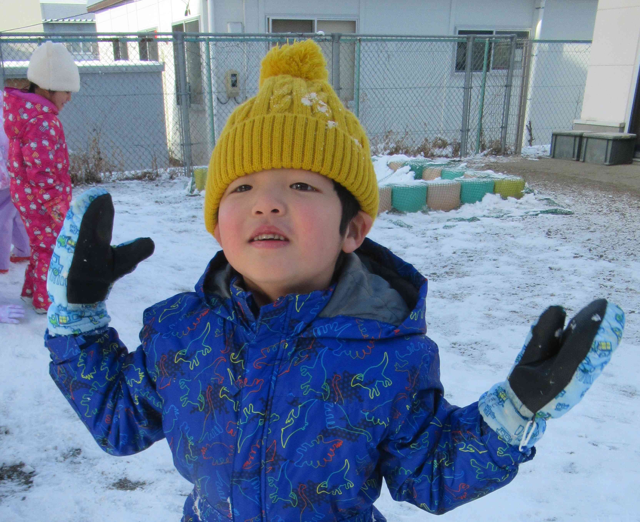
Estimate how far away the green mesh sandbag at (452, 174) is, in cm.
727.0
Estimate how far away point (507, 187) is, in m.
6.723
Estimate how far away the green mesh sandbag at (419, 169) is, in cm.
771.5
